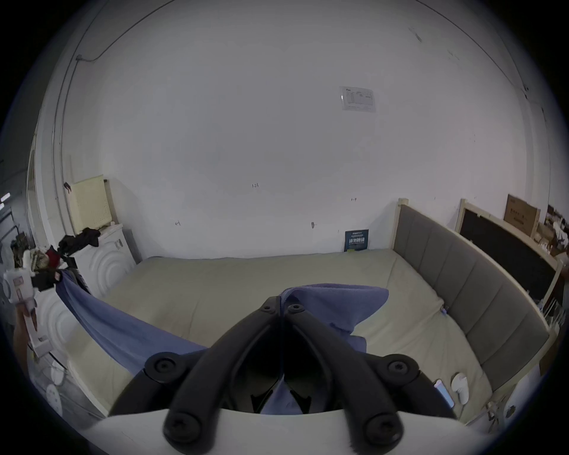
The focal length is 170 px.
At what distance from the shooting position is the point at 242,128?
863mm

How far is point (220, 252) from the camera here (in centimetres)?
117.2

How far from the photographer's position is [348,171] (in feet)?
3.10

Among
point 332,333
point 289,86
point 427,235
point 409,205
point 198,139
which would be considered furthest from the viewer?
point 409,205

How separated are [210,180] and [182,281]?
656mm

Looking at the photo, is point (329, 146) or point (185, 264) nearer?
point (329, 146)

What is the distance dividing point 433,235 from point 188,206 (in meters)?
1.48

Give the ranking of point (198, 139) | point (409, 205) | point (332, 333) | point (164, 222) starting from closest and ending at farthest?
point (332, 333), point (198, 139), point (409, 205), point (164, 222)

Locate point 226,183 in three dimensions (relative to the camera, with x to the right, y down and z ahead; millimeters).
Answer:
(-365, -276, 991)

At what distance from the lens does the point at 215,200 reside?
3.390 feet

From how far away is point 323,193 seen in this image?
1000mm

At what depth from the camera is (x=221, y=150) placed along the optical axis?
0.91 metres

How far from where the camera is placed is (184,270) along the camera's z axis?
985mm

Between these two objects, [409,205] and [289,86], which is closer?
[289,86]

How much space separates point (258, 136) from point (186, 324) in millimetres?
1047

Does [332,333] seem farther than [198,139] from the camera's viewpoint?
No

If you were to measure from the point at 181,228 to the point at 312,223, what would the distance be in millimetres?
954

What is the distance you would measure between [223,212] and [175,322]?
720 millimetres

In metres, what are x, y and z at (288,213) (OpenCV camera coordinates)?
(0.024, -0.093, 1.053)

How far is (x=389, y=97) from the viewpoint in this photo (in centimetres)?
72.9

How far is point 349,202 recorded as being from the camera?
101.2 cm

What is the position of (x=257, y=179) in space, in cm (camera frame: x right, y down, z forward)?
(-16.6, -29.3, 97.8)

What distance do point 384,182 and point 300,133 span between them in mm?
620
